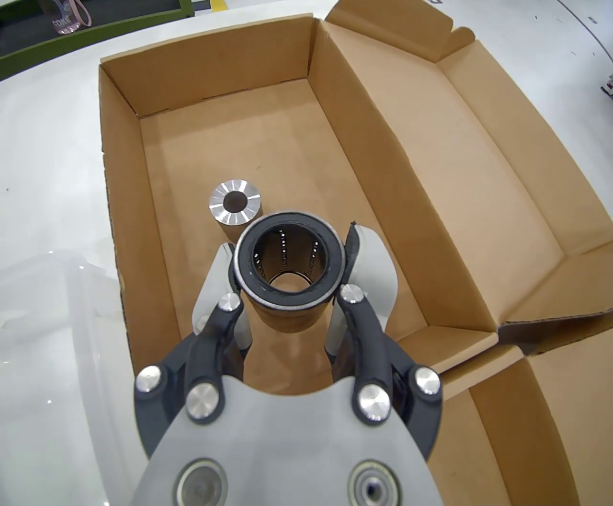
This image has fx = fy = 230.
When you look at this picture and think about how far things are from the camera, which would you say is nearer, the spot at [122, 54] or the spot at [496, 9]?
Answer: The nearer one is the spot at [122, 54].
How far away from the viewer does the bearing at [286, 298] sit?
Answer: The bearing at [286, 298] sits about 98 mm away.
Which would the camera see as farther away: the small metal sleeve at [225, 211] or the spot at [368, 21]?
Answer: Probably the spot at [368, 21].
